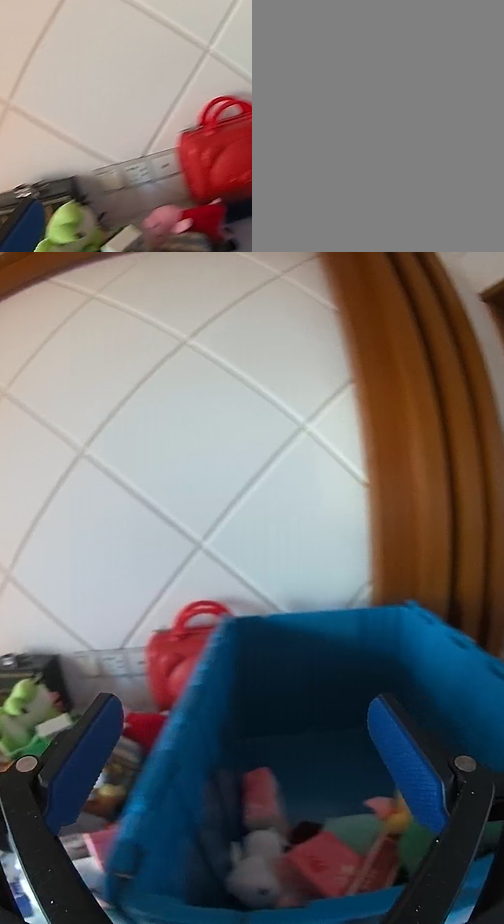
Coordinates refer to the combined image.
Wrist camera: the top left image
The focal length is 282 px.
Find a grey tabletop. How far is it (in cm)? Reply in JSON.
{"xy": [251, 221], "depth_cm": 65.3}
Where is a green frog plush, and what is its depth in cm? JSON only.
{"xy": [63, 245], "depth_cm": 52.4}
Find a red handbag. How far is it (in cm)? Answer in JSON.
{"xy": [222, 153], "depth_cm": 67.9}
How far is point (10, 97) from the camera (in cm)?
72.1
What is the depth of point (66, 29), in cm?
70.9
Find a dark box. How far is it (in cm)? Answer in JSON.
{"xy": [58, 189], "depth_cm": 71.1}
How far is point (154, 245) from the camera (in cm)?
58.8
